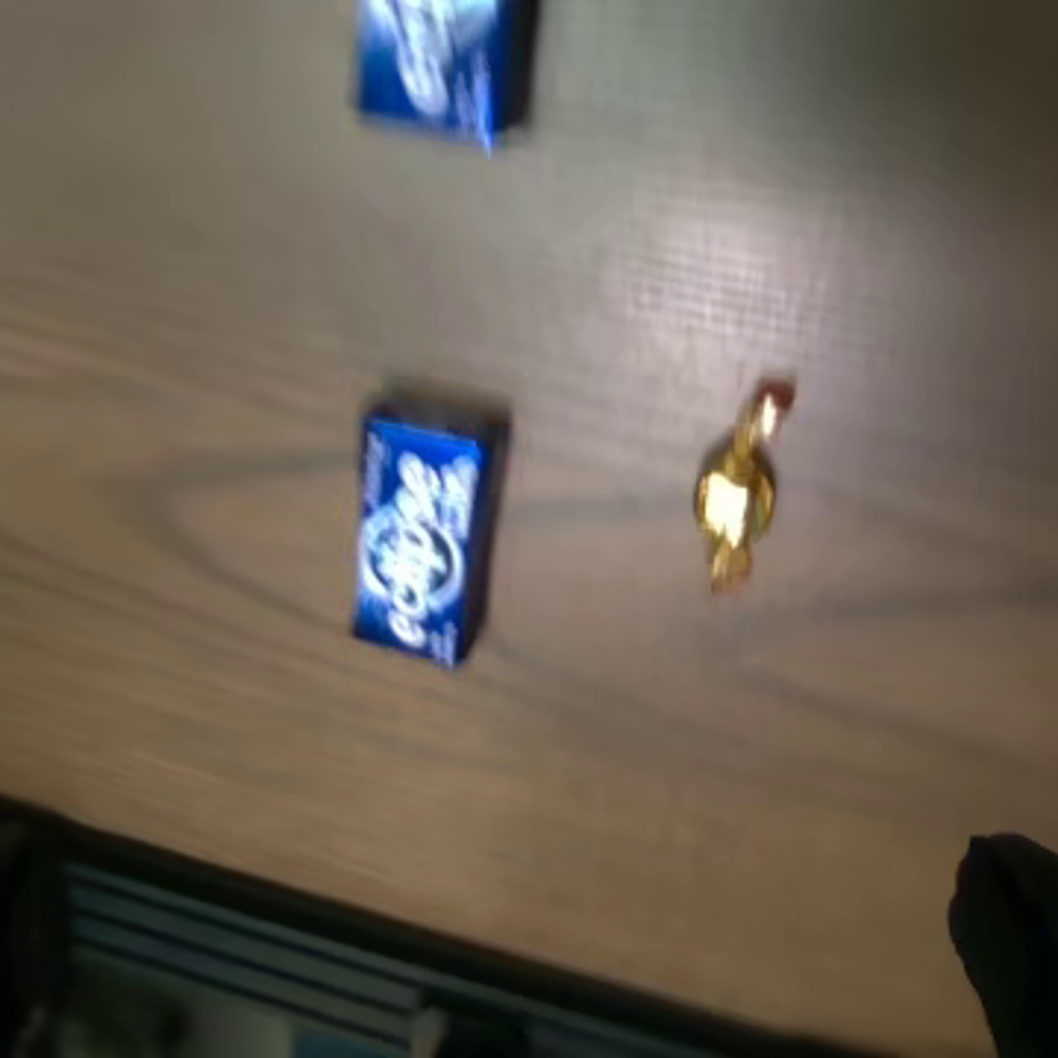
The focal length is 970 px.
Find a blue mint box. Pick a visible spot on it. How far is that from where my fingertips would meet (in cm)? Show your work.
Where the fingertips would meet: pixel (520, 833), depth ≈ 9.9 cm
Blue mint box: pixel (442, 45), depth ≈ 21.4 cm
Ahead = object depth - fingertip depth = 21.4 - 9.9 = 11.5 cm
Right of the fingertips ≈ -1.7 cm
Down from the fingertips ≈ -14.1 cm
Distance = √(ahead² + right² + down²) = √(11.5² + (-1.7)² + (-14.1)²) = 18.3 cm
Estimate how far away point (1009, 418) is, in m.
0.241
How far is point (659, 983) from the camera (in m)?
0.360
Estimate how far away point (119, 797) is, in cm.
38.9
